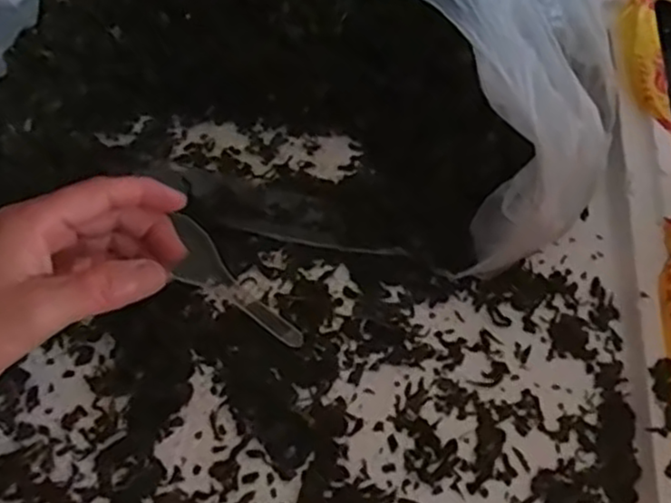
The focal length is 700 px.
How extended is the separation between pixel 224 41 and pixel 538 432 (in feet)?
1.040

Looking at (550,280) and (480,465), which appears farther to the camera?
(550,280)

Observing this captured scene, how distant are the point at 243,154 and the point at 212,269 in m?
0.086

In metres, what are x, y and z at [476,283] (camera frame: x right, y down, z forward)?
(0.087, 0.019, 0.430)

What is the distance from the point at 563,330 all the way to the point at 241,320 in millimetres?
190

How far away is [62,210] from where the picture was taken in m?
0.324

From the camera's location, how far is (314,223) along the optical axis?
0.443 metres

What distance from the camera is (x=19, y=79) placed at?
44.1 centimetres

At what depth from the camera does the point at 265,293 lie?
427mm

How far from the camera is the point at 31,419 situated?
38.7 centimetres

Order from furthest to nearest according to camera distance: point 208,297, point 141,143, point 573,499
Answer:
point 141,143 → point 208,297 → point 573,499

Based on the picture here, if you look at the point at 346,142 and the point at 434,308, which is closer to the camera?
the point at 434,308

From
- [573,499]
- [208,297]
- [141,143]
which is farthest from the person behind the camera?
[141,143]

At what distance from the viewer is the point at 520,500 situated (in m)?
0.371

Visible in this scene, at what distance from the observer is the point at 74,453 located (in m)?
0.380

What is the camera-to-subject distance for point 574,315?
16.57 inches

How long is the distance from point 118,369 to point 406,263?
177 mm

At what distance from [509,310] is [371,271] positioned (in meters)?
0.086

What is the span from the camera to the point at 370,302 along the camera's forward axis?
0.424m

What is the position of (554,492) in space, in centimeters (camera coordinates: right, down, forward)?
(11.4, 12.4, 37.2)

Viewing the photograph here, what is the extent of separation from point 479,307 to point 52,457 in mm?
248

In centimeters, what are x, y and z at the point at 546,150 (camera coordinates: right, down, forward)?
(9.7, -4.7, 31.9)

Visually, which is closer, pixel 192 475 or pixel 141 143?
pixel 192 475
